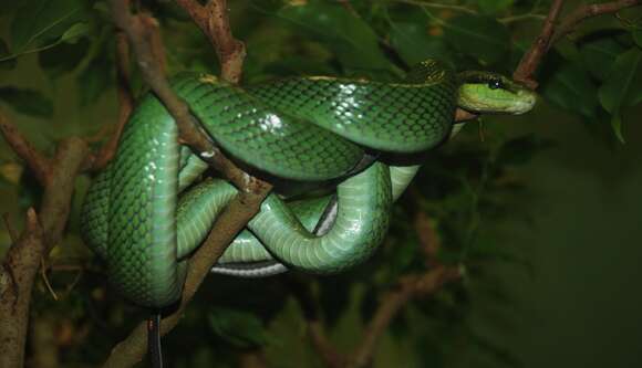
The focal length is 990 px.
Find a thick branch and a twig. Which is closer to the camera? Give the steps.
Thick branch: pixel (195, 273), depth ≈ 56.7 cm
Twig: pixel (122, 102), depth ≈ 74.1 cm
Depths: 56.7 < 74.1
Answer: thick branch
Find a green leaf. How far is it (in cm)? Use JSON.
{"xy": [478, 38], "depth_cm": 65.3}
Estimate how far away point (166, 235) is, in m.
0.54
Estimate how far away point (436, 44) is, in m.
0.69
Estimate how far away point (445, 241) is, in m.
0.97
